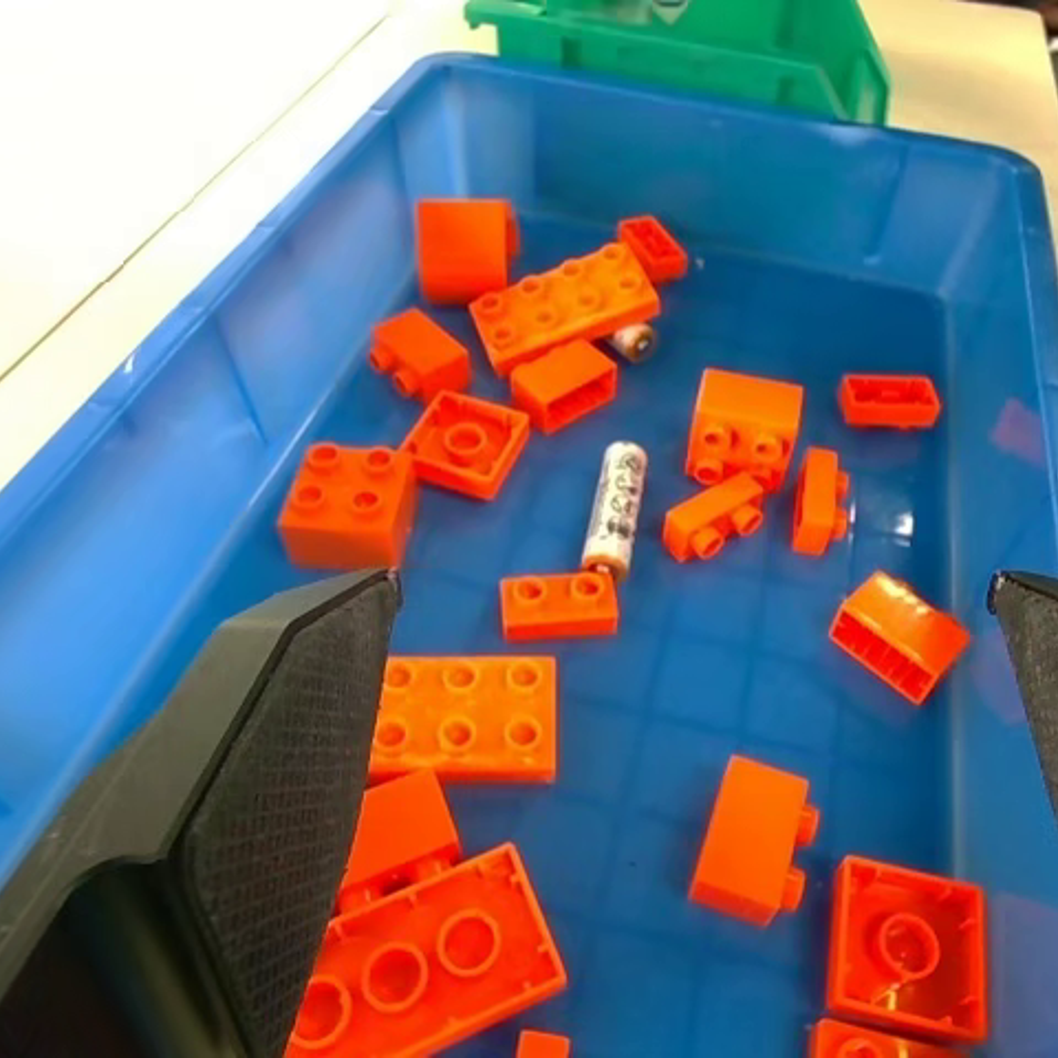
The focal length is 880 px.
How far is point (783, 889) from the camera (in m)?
0.183
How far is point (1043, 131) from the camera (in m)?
0.458
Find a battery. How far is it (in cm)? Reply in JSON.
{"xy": [609, 541], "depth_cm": 23.6}
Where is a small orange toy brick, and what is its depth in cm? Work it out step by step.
Position in the image: (746, 880)
Opposite edges: (739, 914), (781, 773)
Size in pixels = √((781 − 739)² + (914 − 773)²) = 147 px
True size ≈ 3.1 cm
Depth = focal length × true size ÷ size in pixels = 880 × 3.1 ÷ 147 = 18.6 cm
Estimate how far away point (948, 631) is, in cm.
22.2
